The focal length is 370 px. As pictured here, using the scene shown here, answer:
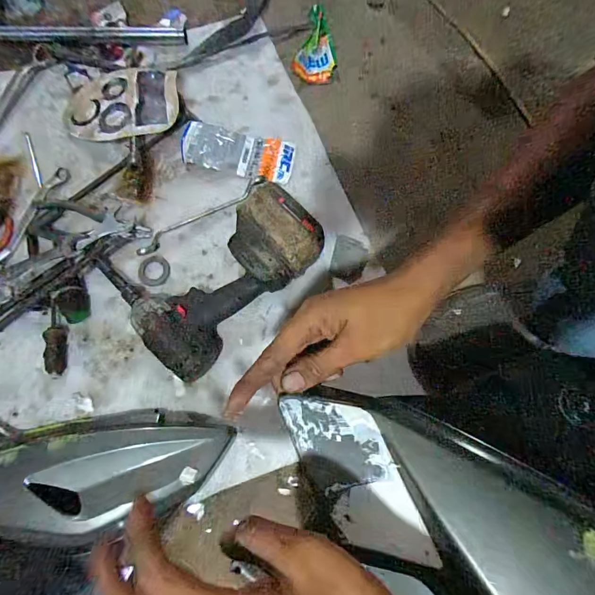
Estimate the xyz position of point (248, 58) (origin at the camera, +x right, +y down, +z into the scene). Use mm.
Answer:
(-85, -417, 646)

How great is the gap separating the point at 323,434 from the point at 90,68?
725 mm

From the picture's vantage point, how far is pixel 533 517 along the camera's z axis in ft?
0.800

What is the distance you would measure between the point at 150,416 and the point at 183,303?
0.153m

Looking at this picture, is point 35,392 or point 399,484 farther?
point 35,392

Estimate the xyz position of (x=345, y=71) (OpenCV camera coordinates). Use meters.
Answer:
(0.083, -0.390, 0.636)

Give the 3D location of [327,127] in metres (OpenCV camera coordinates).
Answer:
(0.048, -0.275, 0.598)

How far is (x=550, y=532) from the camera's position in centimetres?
23.8

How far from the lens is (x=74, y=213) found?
531 millimetres

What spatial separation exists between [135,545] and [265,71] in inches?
26.73

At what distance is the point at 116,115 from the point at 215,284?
0.324 m

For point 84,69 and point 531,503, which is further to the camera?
point 84,69

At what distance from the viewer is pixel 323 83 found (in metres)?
0.640

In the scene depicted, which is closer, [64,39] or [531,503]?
[531,503]

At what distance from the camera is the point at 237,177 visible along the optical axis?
1.888ft

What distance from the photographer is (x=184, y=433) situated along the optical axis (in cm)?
44.5

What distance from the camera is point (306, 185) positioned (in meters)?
0.570

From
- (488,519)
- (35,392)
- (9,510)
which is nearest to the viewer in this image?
(488,519)

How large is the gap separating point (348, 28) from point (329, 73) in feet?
0.439

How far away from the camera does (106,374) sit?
0.499 metres

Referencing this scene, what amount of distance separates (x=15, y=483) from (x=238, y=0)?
2.954ft

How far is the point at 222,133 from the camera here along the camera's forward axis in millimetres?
595

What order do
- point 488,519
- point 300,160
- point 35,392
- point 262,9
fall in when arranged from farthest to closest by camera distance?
point 262,9 > point 300,160 > point 35,392 > point 488,519
